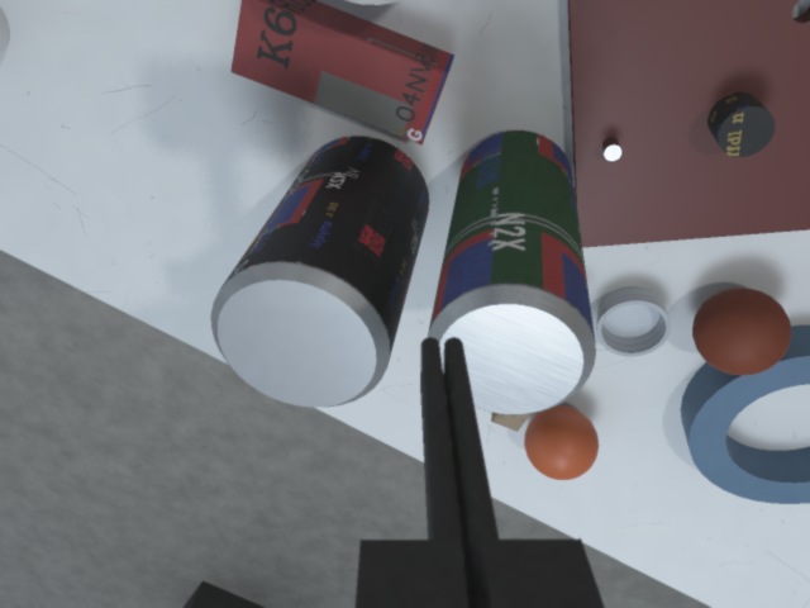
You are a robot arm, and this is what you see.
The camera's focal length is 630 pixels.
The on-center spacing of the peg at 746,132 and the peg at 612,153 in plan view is 5 cm.
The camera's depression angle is 53 degrees.
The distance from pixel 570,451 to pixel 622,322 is 8 cm.
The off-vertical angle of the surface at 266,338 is 90 degrees.
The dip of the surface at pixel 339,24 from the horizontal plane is 89 degrees.
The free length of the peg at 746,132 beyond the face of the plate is 2 cm.
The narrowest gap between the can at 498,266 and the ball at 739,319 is 8 cm.
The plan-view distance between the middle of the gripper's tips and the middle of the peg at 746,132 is 11 cm.
